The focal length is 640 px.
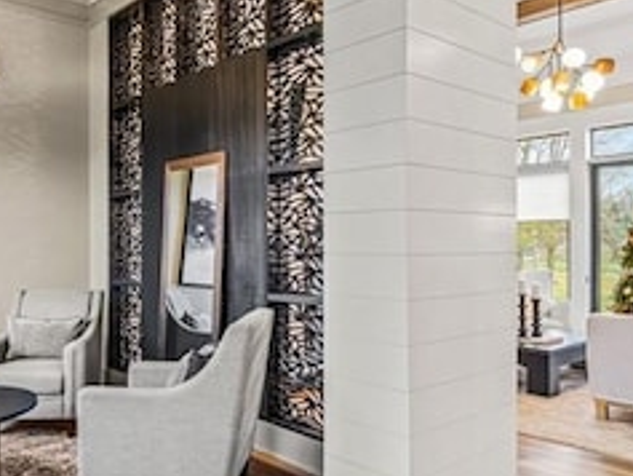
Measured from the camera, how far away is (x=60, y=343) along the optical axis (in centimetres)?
412

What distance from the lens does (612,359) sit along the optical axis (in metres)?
4.33

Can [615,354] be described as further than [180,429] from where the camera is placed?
Yes

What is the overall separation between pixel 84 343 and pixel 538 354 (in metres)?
3.33

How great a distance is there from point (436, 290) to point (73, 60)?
4.12 meters

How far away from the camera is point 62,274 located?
5216mm

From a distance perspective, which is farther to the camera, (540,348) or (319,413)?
(540,348)

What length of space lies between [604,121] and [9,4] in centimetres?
610

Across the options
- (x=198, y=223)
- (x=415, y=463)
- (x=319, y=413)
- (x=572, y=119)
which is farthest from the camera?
(x=572, y=119)

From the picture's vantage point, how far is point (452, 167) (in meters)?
2.56

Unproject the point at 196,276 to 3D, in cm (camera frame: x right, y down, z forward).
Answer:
(-79, 25, 402)

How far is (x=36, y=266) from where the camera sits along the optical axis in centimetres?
505

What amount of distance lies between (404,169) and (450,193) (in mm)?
281

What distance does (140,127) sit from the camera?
4736 millimetres

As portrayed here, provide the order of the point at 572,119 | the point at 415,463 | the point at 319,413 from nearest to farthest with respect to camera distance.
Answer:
the point at 415,463
the point at 319,413
the point at 572,119

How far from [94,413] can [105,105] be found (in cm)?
334

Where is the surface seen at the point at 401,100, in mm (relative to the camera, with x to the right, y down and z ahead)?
(291, -493, 2371)

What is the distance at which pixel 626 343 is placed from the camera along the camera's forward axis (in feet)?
14.0

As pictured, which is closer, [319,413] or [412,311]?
[412,311]

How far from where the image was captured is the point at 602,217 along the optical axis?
7.58 metres

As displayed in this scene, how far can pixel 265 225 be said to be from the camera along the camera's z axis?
354 cm

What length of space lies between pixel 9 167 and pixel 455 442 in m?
4.03

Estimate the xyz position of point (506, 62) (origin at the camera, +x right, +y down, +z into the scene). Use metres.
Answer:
(0.79, -0.75, 2.87)
